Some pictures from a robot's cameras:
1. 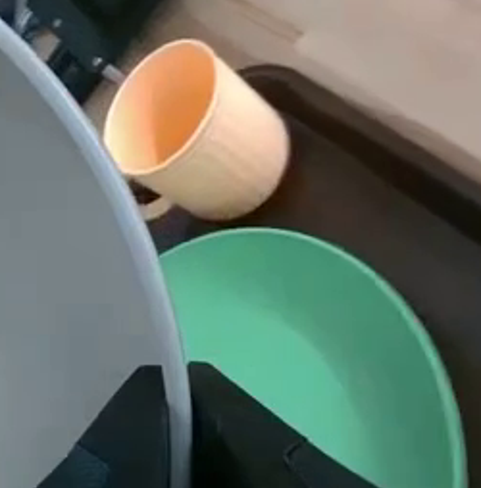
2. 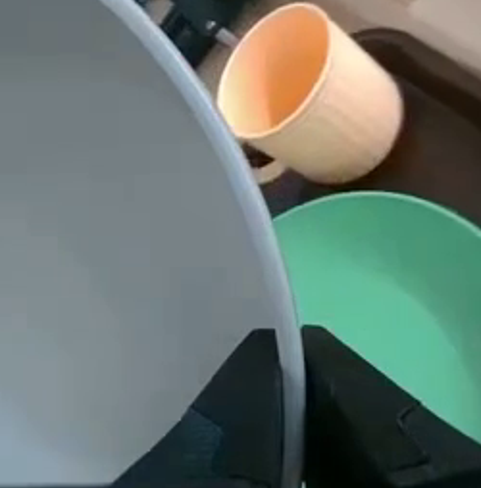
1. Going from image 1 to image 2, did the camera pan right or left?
left
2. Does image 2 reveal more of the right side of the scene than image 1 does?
no
